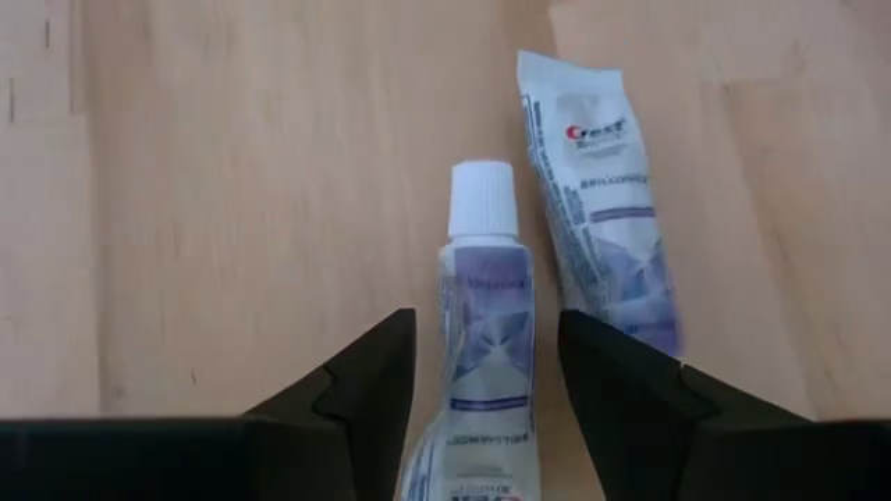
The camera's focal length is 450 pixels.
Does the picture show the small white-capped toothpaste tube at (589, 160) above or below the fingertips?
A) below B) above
B
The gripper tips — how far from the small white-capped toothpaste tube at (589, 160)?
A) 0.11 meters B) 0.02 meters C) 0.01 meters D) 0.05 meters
D
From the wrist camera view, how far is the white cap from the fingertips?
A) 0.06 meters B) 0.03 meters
B
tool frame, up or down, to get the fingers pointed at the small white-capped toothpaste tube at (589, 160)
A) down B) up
B
